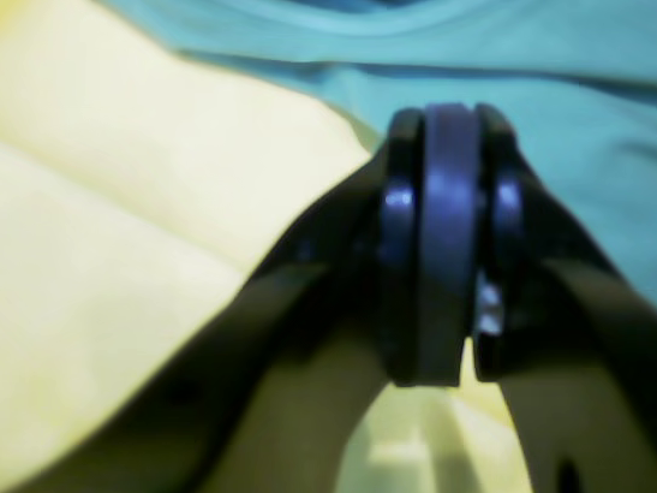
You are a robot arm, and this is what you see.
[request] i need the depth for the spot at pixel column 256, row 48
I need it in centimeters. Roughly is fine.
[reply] 24 centimeters
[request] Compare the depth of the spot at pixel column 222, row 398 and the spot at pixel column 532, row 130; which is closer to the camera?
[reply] the spot at pixel column 222, row 398
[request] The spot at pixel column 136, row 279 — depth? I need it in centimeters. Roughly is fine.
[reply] 24 centimeters
